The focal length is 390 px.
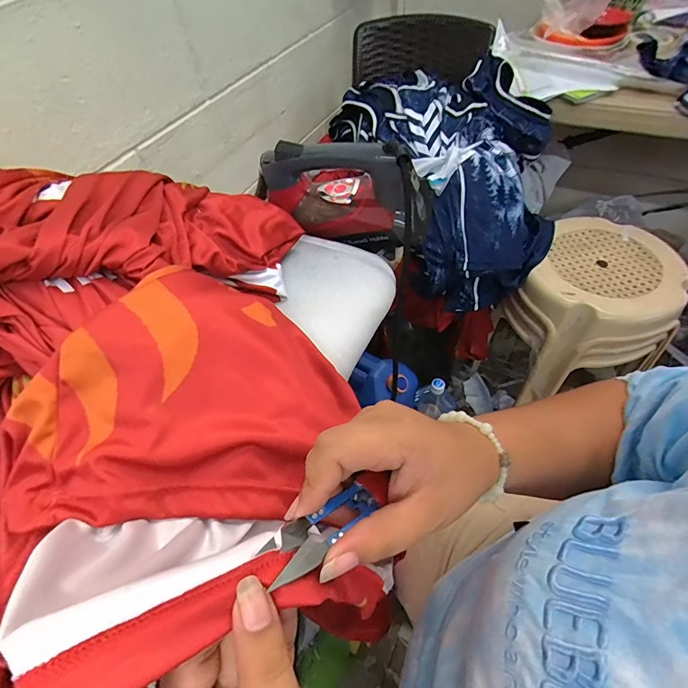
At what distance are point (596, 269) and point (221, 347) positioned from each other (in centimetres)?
80.4

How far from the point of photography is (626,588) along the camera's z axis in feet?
0.569

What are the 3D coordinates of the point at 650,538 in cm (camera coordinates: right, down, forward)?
(13.9, 8.8, 17.9)

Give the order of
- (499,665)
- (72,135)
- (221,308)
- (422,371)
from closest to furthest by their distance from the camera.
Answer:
(499,665)
(221,308)
(72,135)
(422,371)

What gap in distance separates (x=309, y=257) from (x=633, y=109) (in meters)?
0.723

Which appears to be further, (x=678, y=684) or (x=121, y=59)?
(x=121, y=59)

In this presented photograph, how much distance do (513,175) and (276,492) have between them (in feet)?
2.451

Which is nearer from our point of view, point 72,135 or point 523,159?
point 72,135

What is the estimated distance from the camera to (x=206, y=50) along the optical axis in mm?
715

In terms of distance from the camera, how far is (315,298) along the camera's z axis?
0.479 metres

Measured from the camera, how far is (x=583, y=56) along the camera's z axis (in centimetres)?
81.8

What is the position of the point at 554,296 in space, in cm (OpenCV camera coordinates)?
(41.3, -9.4, 77.5)

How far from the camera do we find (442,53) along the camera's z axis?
0.931 metres

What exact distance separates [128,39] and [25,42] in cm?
14.7

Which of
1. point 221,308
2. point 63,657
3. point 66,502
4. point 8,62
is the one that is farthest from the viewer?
point 8,62

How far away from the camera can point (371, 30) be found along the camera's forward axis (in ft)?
3.107

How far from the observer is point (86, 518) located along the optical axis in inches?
9.94

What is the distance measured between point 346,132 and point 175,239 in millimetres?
680

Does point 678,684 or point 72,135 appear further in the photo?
point 72,135

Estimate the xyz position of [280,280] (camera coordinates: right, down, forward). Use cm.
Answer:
(-7.7, -7.7, 47.5)

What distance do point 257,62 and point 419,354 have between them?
2.587 ft

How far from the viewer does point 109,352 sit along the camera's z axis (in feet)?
0.904

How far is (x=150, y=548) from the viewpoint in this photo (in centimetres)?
25.7
